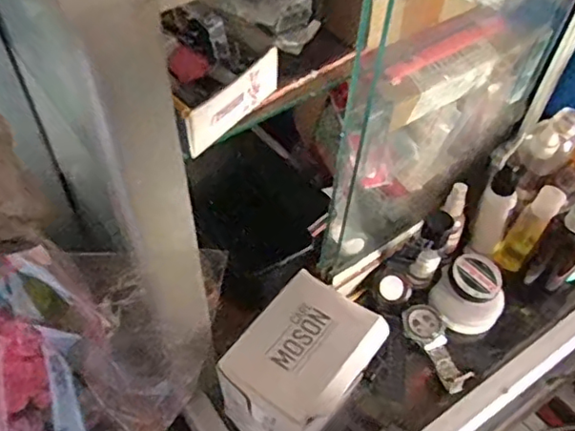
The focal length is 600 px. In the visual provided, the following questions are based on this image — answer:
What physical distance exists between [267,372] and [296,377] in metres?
0.02

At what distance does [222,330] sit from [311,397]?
0.552ft

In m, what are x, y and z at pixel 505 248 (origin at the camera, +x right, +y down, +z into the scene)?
(0.270, 0.041, 0.740)

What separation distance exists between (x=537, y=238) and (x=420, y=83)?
0.25m

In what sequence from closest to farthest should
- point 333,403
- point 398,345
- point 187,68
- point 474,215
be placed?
point 187,68
point 333,403
point 398,345
point 474,215

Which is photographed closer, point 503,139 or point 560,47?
point 560,47

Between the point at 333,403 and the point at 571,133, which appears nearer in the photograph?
the point at 333,403

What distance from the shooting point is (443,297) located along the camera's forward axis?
27.25 inches

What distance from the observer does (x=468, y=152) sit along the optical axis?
0.69 meters

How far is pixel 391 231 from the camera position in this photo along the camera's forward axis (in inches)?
27.85

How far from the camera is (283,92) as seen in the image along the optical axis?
0.45 metres

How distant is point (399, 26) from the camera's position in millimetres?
459

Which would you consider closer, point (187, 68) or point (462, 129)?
point (187, 68)

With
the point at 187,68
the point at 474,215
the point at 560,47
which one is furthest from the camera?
the point at 474,215

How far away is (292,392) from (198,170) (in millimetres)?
256

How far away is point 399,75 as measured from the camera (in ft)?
1.80

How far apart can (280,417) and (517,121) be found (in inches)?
17.04

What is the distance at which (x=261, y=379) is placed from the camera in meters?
0.50

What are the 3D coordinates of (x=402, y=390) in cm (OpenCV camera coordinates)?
(12.6, 19.1, 65.1)

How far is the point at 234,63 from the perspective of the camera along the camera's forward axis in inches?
16.38

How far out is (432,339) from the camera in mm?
674

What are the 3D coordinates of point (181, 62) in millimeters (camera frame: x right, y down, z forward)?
(-73, -105, 411)
